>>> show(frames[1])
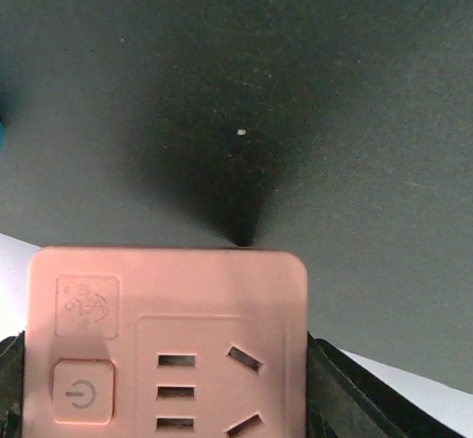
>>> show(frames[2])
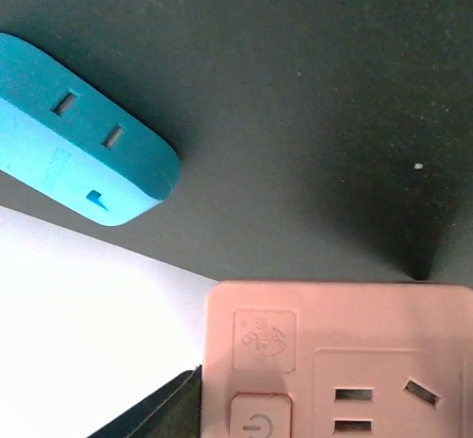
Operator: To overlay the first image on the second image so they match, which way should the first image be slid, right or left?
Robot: right
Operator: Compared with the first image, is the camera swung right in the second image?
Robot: no
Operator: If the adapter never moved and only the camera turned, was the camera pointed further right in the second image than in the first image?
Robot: no
